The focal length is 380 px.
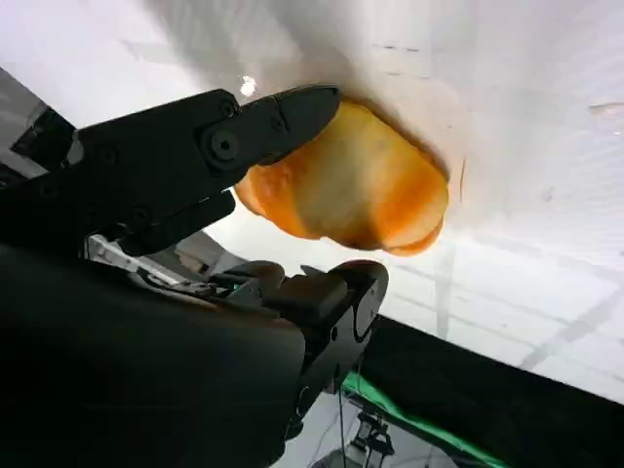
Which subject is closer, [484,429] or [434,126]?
[434,126]

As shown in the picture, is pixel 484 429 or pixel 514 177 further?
pixel 484 429

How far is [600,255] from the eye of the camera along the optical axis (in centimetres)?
16.4

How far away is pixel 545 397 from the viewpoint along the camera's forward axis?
64.1cm

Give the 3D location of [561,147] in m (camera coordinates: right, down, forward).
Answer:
(0.080, -0.029, 0.121)

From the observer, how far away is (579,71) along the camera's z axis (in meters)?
0.096

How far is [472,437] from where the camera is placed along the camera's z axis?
2.171 feet

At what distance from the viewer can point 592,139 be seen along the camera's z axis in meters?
0.112

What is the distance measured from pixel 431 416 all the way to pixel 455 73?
71.4 cm

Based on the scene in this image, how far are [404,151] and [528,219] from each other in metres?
0.070

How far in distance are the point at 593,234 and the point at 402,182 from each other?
0.275 ft

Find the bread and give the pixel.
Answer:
[351,186]

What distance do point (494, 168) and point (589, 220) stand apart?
42mm

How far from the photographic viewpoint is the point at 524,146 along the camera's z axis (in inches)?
5.07

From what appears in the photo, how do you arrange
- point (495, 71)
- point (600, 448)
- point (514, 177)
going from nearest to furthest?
point (495, 71)
point (514, 177)
point (600, 448)

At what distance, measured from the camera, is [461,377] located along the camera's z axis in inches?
27.30

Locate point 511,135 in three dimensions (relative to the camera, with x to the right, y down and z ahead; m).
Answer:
(0.066, -0.034, 0.127)

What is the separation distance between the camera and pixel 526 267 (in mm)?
206
